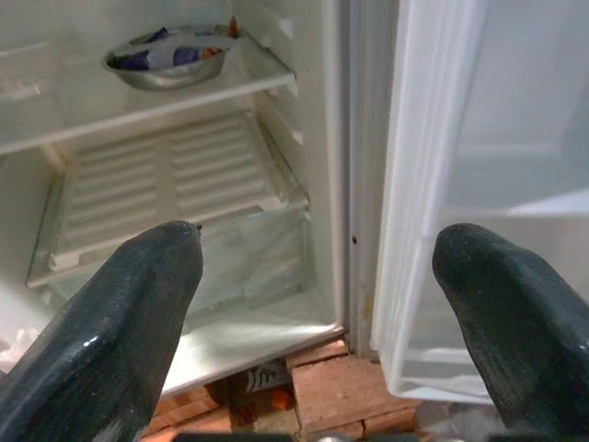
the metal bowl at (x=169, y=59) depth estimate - 41.9 cm
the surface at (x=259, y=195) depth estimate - 52.9 cm
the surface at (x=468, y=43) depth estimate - 19.6 cm
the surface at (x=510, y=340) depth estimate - 7.0 cm
